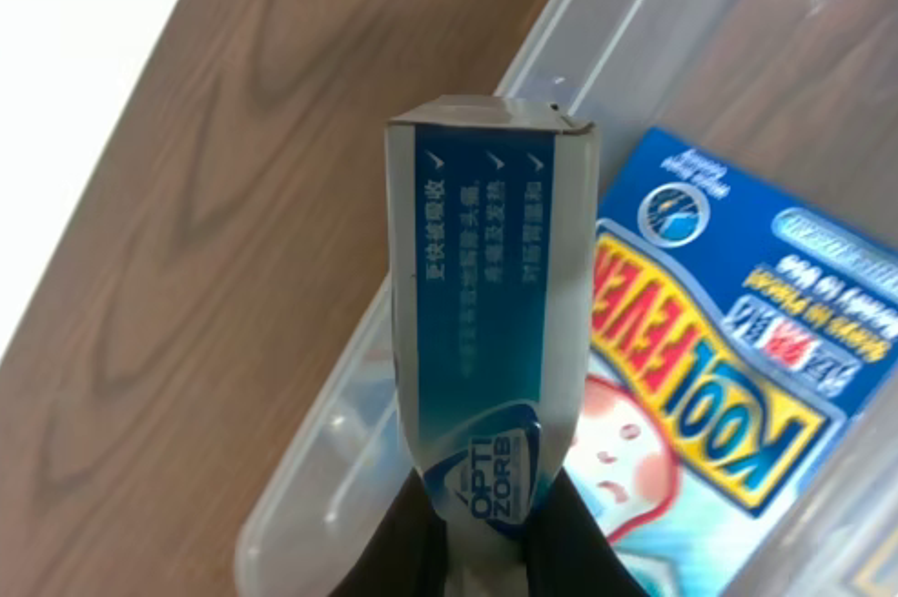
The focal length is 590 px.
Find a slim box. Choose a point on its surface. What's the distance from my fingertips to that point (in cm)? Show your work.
Where the fingertips would meet: pixel (465, 481), depth ~ 9.5 cm
Slim box: pixel (478, 306), depth ~ 6.7 cm
Forward = object depth - fingertip depth = 6.7 - 9.5 = -2.8 cm
Right of the fingertips ~ 0.2 cm
Down from the fingertips ~ -3.0 cm
Total distance = sqrt(forward**2 + right**2 + down**2) = sqrt((-2.8)**2 + 0.2**2 + (-3.0)**2) = 4.1 cm
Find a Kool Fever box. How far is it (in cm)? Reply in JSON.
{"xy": [742, 379], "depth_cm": 18.2}
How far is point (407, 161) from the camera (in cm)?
6.3
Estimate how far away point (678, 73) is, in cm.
22.9
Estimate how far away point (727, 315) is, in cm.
18.5
